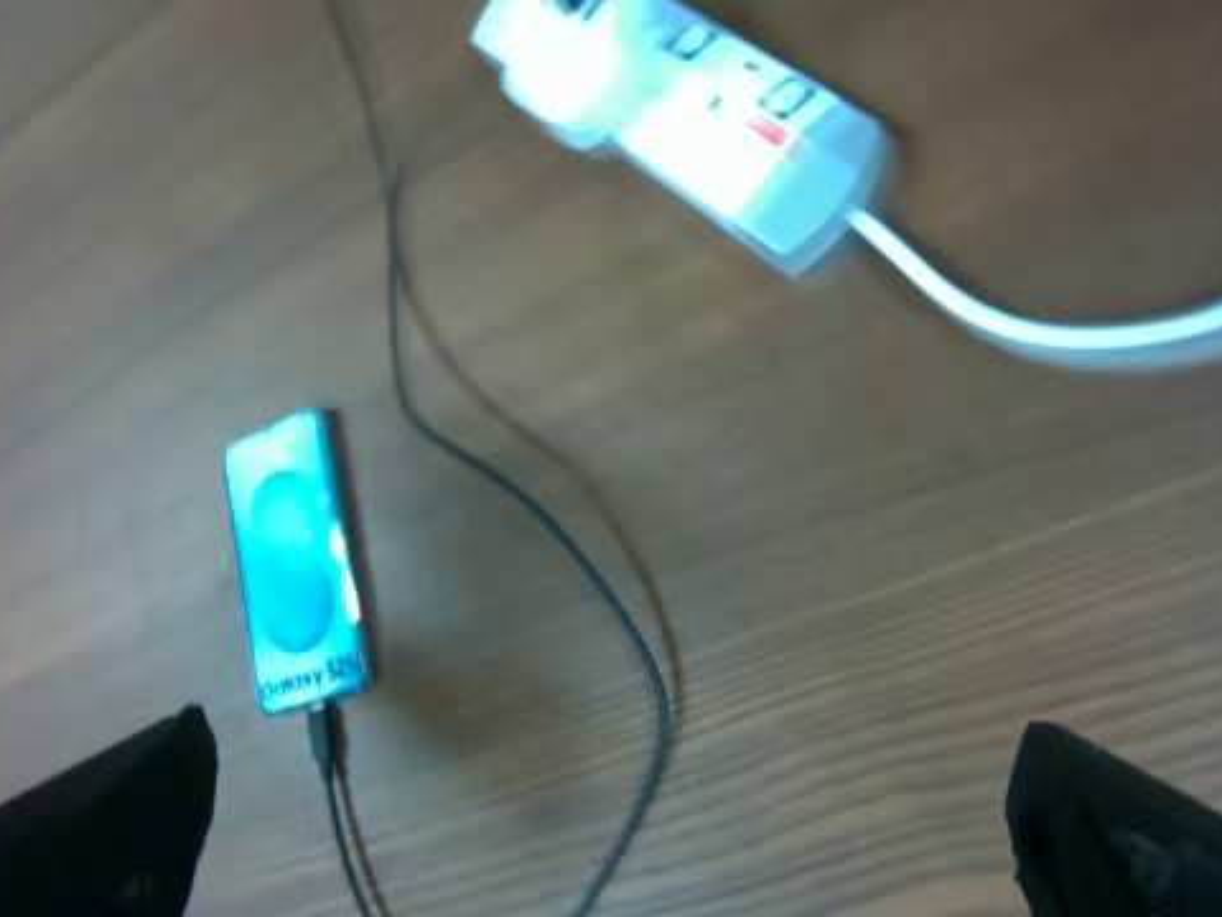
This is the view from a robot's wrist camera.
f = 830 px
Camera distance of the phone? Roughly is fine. 43 centimetres
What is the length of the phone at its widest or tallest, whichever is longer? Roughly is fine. 14 centimetres
